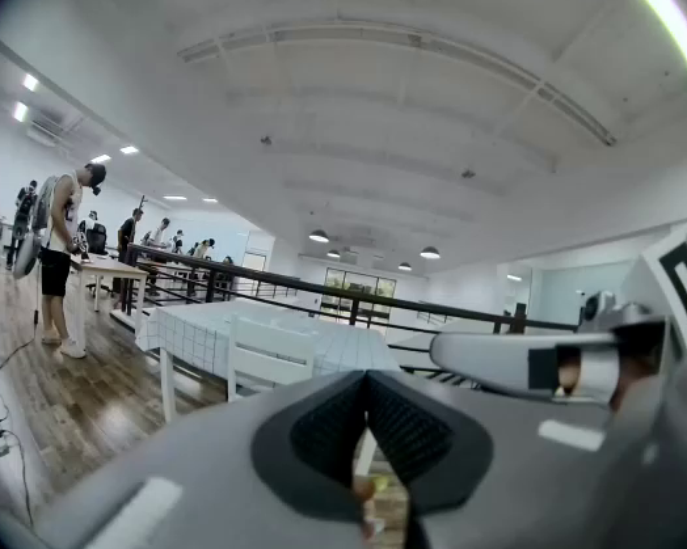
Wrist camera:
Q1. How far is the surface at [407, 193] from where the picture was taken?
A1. 4.2 metres.

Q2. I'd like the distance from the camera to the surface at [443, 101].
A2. 1.9 metres.

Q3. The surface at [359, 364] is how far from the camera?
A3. 0.7 metres.

